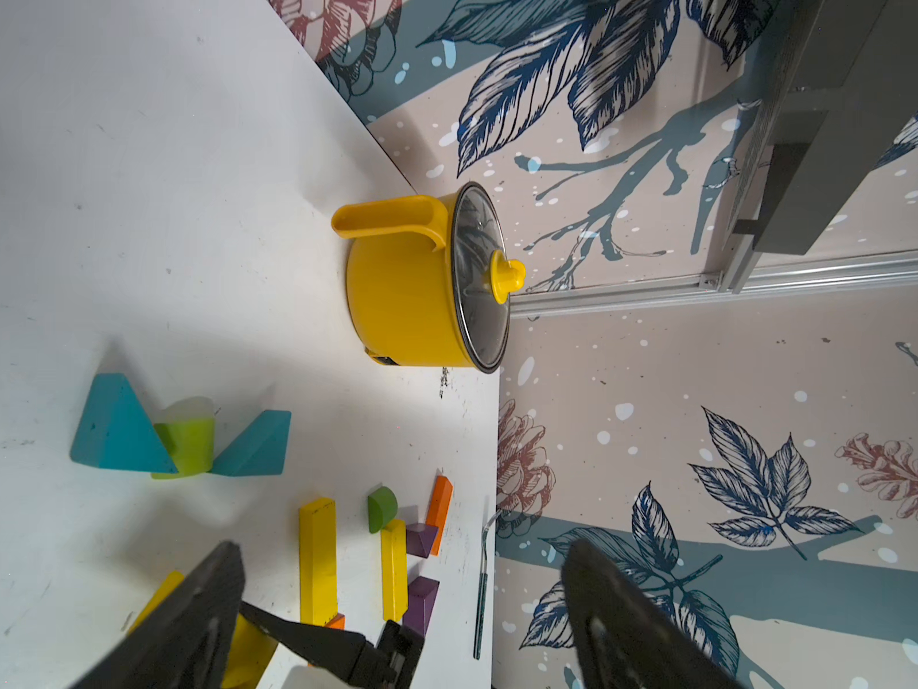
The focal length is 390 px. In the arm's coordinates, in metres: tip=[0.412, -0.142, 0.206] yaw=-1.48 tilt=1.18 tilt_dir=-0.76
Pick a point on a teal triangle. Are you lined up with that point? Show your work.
Teal triangle: at (115, 441)
Going straight down, the gripper lands at: (53, 487)
Gap right in the image ≈ 0.010 m
Gap up in the image ≈ 0.020 m
Image right, in the arm's axes = (cos(yaw), sin(yaw)) = (cos(-1.48), sin(-1.48)) = (0.091, -0.996)
Image up, in the arm's axes = (-sin(yaw), cos(yaw)) = (0.996, 0.091)
Move = gap right × image right + gap up × image up = 0.010 × (0.091, -0.996) + 0.020 × (0.996, 0.091) = (0.021, -0.008) m
Goal = tip + move = (0.412, -0.142) + (0.021, -0.008) = (0.433, -0.150) m
Length of the move = √(0.021² + (-0.008)²) = 0.022 m
Lined up (within 0.02 m)? 0.022 ≥ 0.02, so no
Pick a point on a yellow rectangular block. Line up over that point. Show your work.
Yellow rectangular block: at (395, 558)
Going straight down, the gripper lands at: (53, 487)
Gap right in the image ≈ 0.297 m
Gap up in the image ≈ -0.109 m
Image right, in the arm's axes = (cos(yaw), sin(yaw)) = (cos(-1.48), sin(-1.48)) = (0.091, -0.996)
Image up, in the arm's axes = (-sin(yaw), cos(yaw)) = (0.996, 0.091)
Move = gap right × image right + gap up × image up = 0.297 × (0.091, -0.996) + (-0.109) × (0.996, 0.091) = (-0.082, -0.306) m
Goal = tip + move = (0.412, -0.142) + (-0.082, -0.306) = (0.330, -0.448) m
Length of the move = √((-0.082)² + (-0.306)²) = 0.317 m
Lined up before moving (within 0.02 m)? 0.317 ≥ 0.02, so no
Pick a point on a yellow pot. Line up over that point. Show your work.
Yellow pot: at (432, 278)
Going straight down, the gripper lands at: (53, 487)
Gap right in the image ≈ 0.194 m
Gap up in the image ≈ 0.136 m
Image right, in the arm's axes = (cos(yaw), sin(yaw)) = (cos(-1.48), sin(-1.48)) = (0.091, -0.996)
Image up, in the arm's axes = (-sin(yaw), cos(yaw)) = (0.996, 0.091)
Move = gap right × image right + gap up × image up = 0.194 × (0.091, -0.996) + 0.136 × (0.996, 0.091) = (0.153, -0.181) m
Goal = tip + move = (0.412, -0.142) + (0.153, -0.181) = (0.565, -0.323) m
Length of the move = √(0.153² + (-0.181)²) = 0.237 m
Lined up before moving (within 0.02 m)? 0.237 ≥ 0.02, so no
